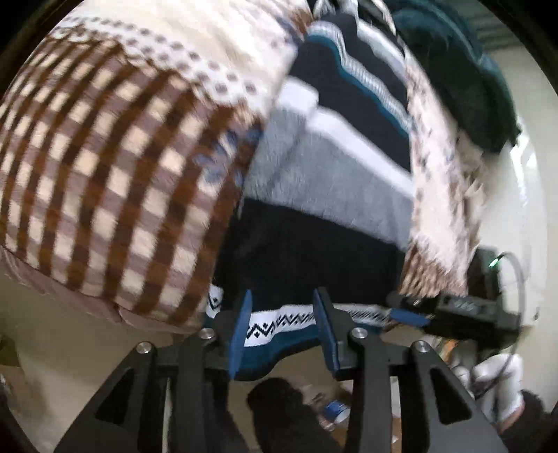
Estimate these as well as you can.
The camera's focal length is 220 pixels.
The point at x=408, y=260 to the point at x=150, y=325, how far? Report lengths in cm.
=> 35.3 centimetres
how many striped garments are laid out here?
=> there's just one striped garment.
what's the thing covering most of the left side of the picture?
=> a brown and cream checked blanket
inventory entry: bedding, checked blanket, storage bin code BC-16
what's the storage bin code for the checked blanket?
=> the storage bin code is BC-16.
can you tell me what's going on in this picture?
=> a striped garment is laid out on a patterned blanket on a bed, with black gripper jaws in the foreground and another black device off to the right.
